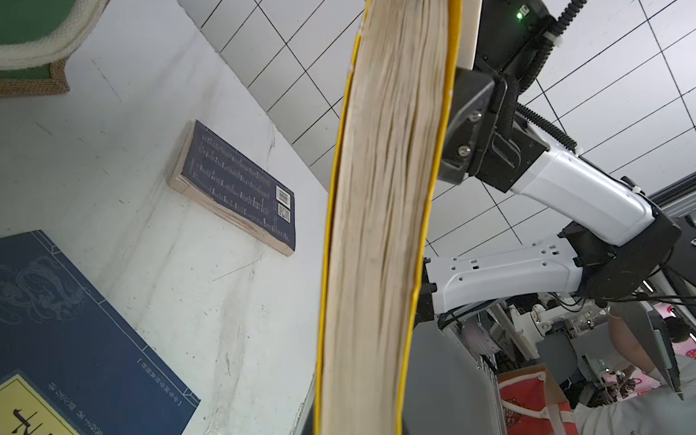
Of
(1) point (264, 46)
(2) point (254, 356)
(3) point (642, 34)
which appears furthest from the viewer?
(1) point (264, 46)

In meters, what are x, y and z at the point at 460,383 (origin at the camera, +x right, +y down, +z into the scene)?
(0.255, 0.351, 0.760)

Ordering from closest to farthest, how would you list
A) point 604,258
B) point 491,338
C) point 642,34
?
point 604,258
point 642,34
point 491,338

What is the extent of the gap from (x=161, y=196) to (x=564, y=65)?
0.67 m

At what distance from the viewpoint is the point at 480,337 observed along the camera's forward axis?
2.783 ft

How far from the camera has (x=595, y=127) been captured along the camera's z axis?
632 millimetres

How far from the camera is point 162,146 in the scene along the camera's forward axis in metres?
0.43

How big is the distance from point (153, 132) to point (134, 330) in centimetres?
24.2

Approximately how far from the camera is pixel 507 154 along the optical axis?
1.040 ft

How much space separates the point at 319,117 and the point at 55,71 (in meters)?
0.46

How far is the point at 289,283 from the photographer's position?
0.49m

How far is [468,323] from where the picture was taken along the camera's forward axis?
2.858 feet

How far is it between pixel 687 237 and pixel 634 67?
13.12 inches

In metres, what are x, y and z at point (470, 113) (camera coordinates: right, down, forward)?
(0.075, -0.059, 0.209)

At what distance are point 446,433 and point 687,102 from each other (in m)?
0.68

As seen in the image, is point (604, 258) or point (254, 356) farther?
point (604, 258)

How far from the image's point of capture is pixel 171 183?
0.40 m

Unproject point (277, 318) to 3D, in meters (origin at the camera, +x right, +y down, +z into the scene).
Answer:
(-0.089, 0.122, 0.433)

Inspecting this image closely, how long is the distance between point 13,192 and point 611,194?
1.835 feet

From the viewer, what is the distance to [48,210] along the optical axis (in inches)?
11.39

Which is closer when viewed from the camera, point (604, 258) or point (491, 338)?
point (604, 258)

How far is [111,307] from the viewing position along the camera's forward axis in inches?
11.17
